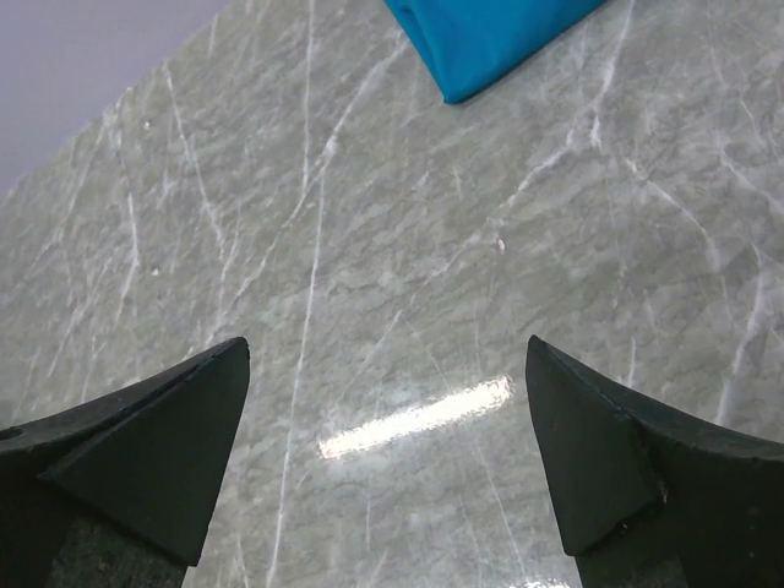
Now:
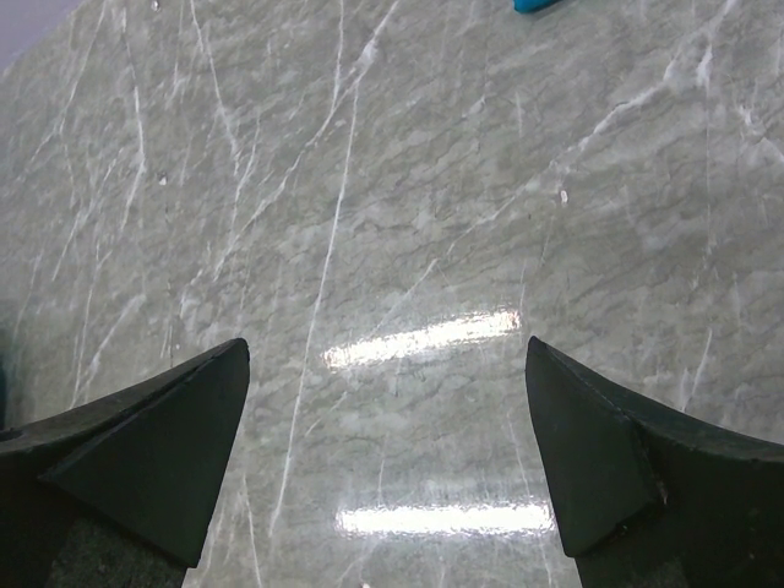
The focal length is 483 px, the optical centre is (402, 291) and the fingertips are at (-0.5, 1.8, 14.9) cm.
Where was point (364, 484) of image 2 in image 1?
[353, 527]
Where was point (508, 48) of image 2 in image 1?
[444, 132]
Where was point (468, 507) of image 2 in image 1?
[450, 534]
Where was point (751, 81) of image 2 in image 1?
[632, 139]
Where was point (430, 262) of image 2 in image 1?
[396, 314]
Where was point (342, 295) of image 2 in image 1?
[321, 353]
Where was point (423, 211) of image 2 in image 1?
[386, 270]
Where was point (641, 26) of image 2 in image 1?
[544, 106]
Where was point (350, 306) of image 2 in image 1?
[329, 362]
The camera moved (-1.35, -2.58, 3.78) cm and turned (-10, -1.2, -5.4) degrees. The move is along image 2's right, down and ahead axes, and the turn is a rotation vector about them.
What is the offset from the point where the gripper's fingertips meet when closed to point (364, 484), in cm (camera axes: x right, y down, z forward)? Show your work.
Match in image 1: (353, 527)
Lens distortion: small
With the camera's turn undone = (353, 527) rotated by (10, 1.2, 5.4) degrees = (349, 425)
Parallax in y = 425 - 484 = -59 px
Pixels from centre = 425 - 291 = 134 px
Depth = (focal length * move down - pixels from centre * move ahead) / parallax = (483 * (-2.58) - 134 * 3.78) / (-59) = (-1246.14 - 506.52) / (-59) = -1752.66 / (-59) = 29.7 cm
Right of the camera = (x - centre x) * depth / focal length = (364 - 402) * 29.7 / 483 = -2.3 cm
Down from the camera = (y - centre y) * depth / focal length = (484 - 291) * 29.7 / 483 = 11.9 cm
Offset = (right, down, depth) - fingertips = (-2.3, 11.9, 29.7) - (-0.5, 1.8, 14.9) = (-1.8, 10.1, 14.8) cm
Would closing now pinch that exact spot? no
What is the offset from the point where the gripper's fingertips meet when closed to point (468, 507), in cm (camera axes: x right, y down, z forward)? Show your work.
Match in image 1: (450, 534)
Lens distortion: small
With the camera's turn undone = (450, 534) rotated by (10, 1.2, 5.4) degrees = (439, 440)
Parallax in y = 440 - 507 = -67 px
Pixels from centre = 440 - 291 = 149 px
Depth = (focal length * move down - pixels from centre * move ahead) / parallax = (483 * (-2.58) - 149 * 3.78) / (-67) = (-1246.14 - 563.22) / (-67) = -1809.36 / (-67) = 27.0 cm
Right of the camera = (x - centre x) * depth / focal length = (468 - 402) * 27.0 / 483 = 3.7 cm
Down from the camera = (y - centre y) * depth / focal length = (507 - 291) * 27.0 / 483 = 12.1 cm
Offset = (right, down, depth) - fingertips = (3.7, 12.1, 27.0) - (-0.5, 1.8, 14.9) = (4.2, 10.3, 12.1) cm
Would closing now pinch that exact spot? no
